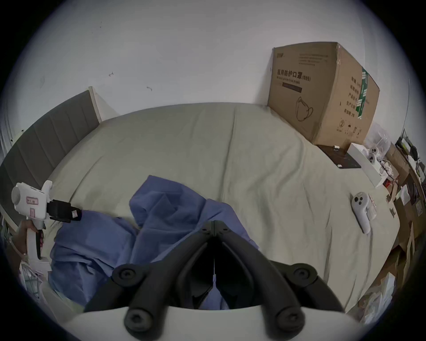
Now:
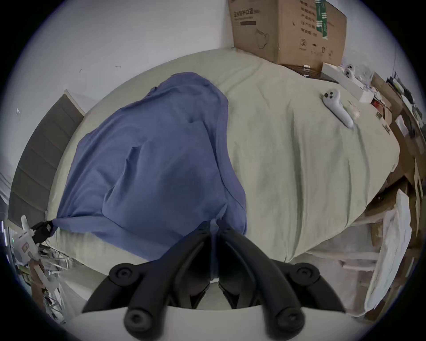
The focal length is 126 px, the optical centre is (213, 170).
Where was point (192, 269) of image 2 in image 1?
on the gripper
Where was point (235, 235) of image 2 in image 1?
on the gripper
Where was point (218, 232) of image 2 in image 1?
on the gripper
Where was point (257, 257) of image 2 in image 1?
on the gripper
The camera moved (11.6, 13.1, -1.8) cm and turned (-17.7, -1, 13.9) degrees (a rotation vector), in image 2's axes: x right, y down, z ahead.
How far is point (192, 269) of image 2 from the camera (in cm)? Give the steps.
Same point in image 1: it moves with the camera, so can't triangulate
Depth by eye ≈ 5.8 cm
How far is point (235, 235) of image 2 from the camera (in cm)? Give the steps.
Same point in image 1: it moves with the camera, so can't triangulate
Depth by eye ≈ 8.0 cm
